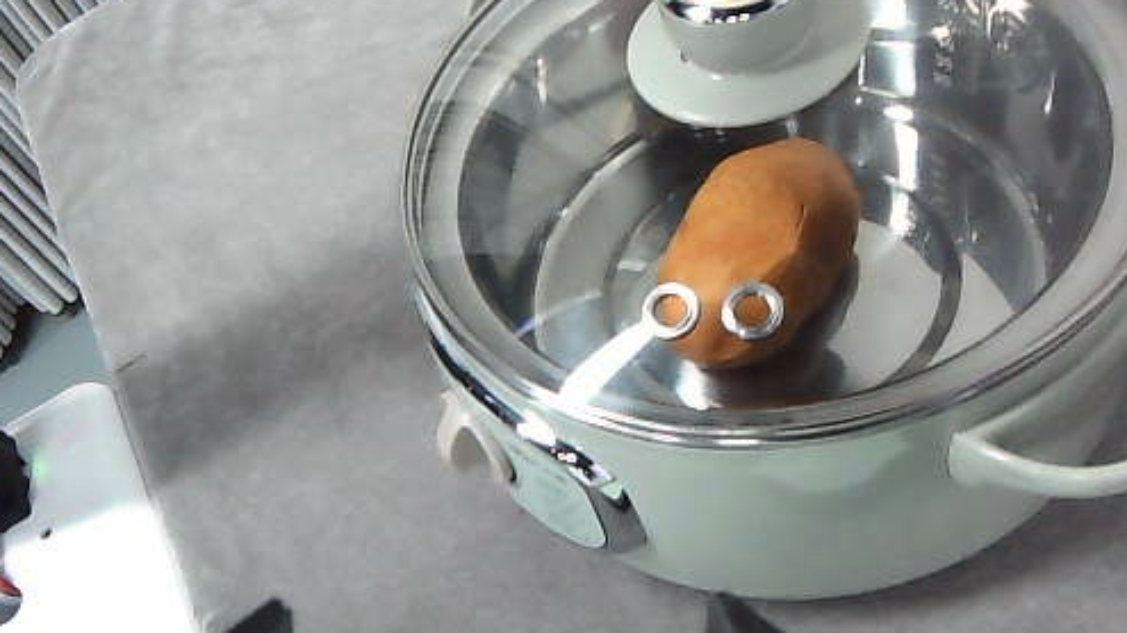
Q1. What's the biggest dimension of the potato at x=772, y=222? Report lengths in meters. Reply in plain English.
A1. In the real world, the longest dimension of the potato at x=772, y=222 is about 0.089 meters.

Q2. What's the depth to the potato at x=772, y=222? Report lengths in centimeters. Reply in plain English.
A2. The distance between the lens and the potato at x=772, y=222 is 35.0 centimeters.

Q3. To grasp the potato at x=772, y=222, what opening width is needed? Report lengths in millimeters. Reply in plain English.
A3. Measured across, the potato at x=772, y=222 comes to 59 millimeters.

